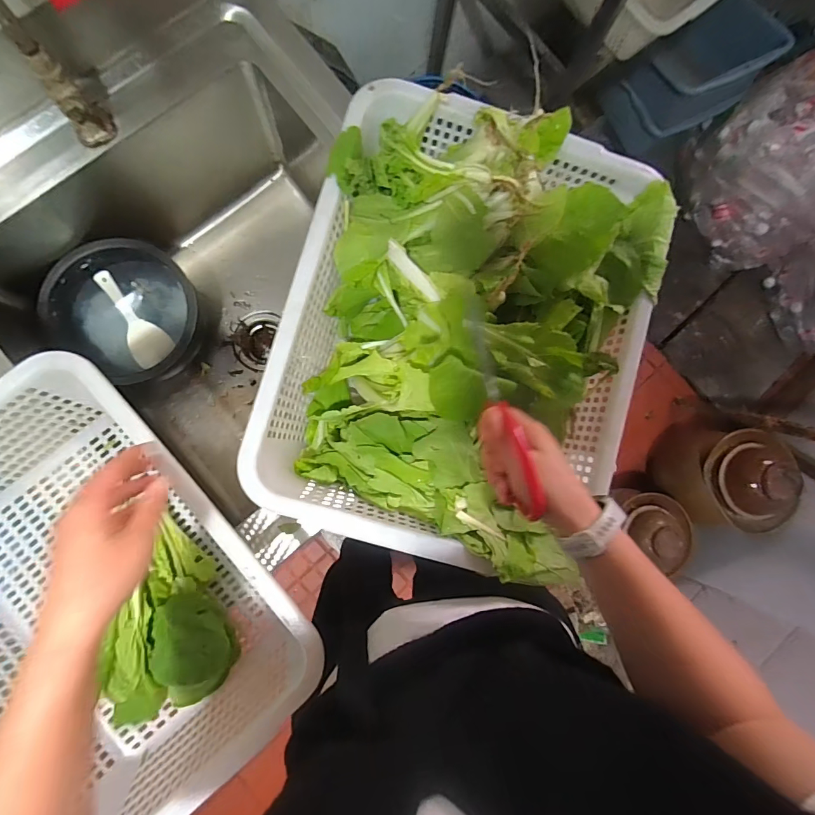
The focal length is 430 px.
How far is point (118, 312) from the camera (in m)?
0.662
